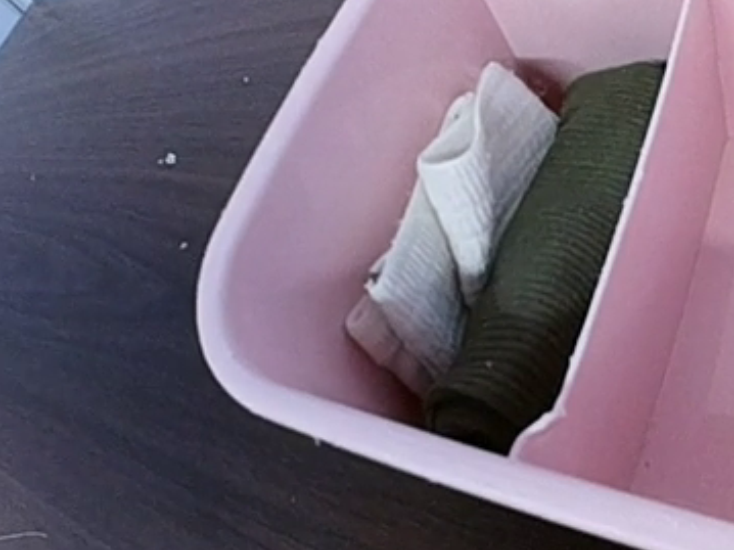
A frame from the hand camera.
### Which of the two, pixel x=518, y=491 or pixel x=371, y=178, is further from the camera?
Pixel x=371, y=178.

### How distant is pixel x=675, y=364 from the pink tray at x=303, y=350, in mm? Roughly is fine.
Roughly 86 millimetres.

### Range to the pink tray at x=303, y=350, in mm? Roughly is fine.
Roughly 128 millimetres.

### Tell me how much more distant pixel x=182, y=313 is than pixel x=483, y=189. Measure in mm. Roughly is fine.
Roughly 112 millimetres.

### how far away is pixel x=483, y=189 from pixel x=246, y=514
Measure in mm. Roughly is fine.
Roughly 120 millimetres.

### How far is pixel x=246, y=514 beyond pixel x=675, y=364 as seen from the camera, in mm? Roughly is fine.
Roughly 45 millimetres.

### What depth would a depth sensor at the camera report for pixel x=209, y=199, in mm? Roughly is fine.
Roughly 270 millimetres.

